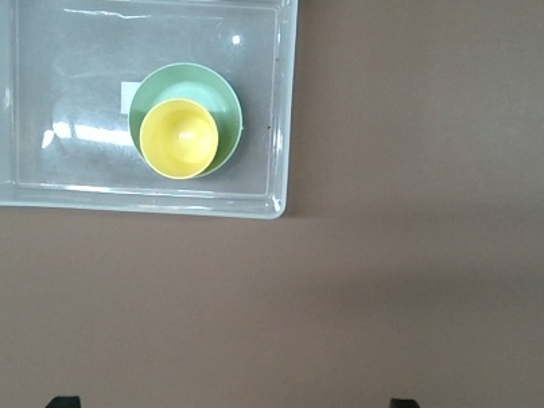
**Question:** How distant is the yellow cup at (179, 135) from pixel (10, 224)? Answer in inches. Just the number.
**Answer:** 9.5

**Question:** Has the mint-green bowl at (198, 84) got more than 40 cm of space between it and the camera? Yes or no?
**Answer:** Yes

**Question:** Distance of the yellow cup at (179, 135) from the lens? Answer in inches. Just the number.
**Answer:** 21.0

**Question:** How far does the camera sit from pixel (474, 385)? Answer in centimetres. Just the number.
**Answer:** 62.9

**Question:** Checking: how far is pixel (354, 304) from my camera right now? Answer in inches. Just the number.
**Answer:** 24.3

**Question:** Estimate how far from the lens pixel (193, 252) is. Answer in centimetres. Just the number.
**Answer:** 61.0

